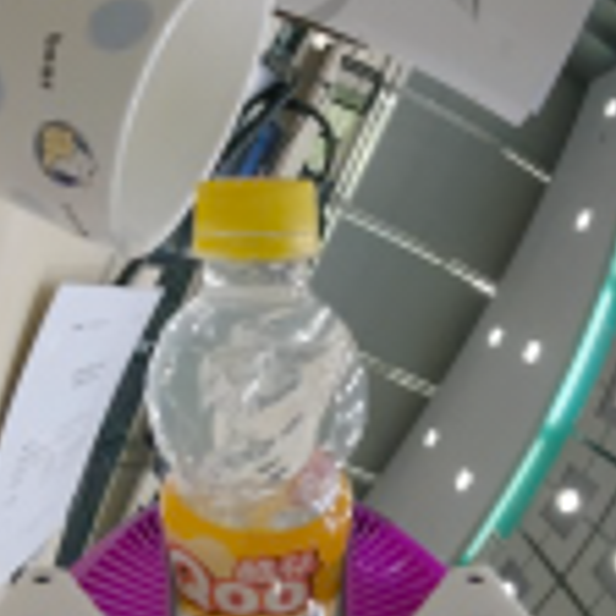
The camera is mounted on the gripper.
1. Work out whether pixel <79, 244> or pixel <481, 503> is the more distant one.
pixel <481, 503>
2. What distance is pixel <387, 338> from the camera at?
17.5 feet
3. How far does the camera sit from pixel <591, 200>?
12.1 feet
